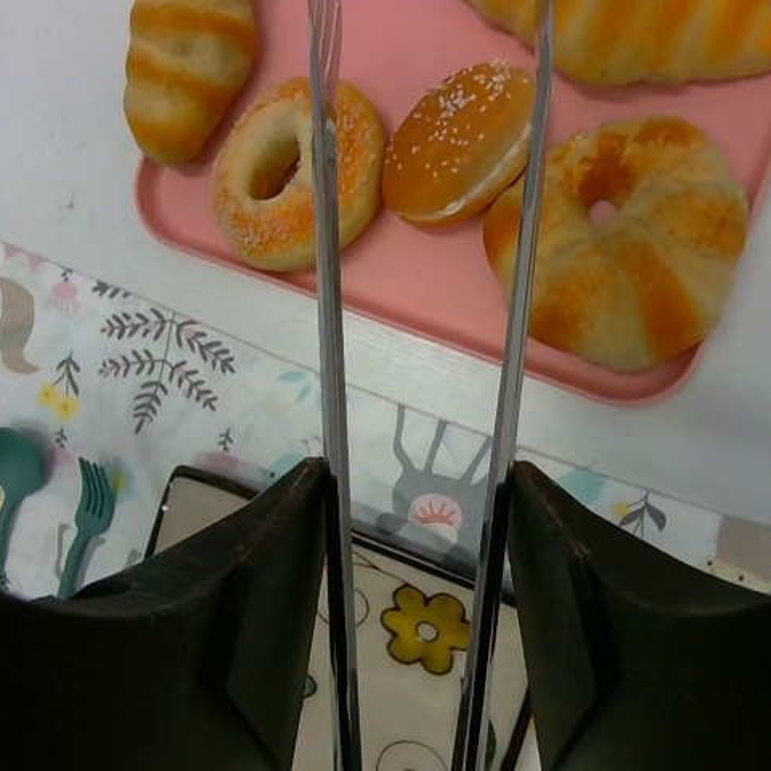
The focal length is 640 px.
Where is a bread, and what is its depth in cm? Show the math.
Pixel: (193, 47)
Edges: (127, 82), (243, 82)
Apparent size = 243 - 127 = 116 px
Real size: about 5.7 cm
Distance from the camera = focal length * real size / apparent size = 640 * 5.7 / 116 = 31.4 cm
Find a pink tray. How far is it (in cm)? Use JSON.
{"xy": [423, 281], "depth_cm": 31.7}
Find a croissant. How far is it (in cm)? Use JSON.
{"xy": [611, 40], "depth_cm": 26.0}
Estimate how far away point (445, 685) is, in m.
0.307
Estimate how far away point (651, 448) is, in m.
0.294
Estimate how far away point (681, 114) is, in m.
0.286
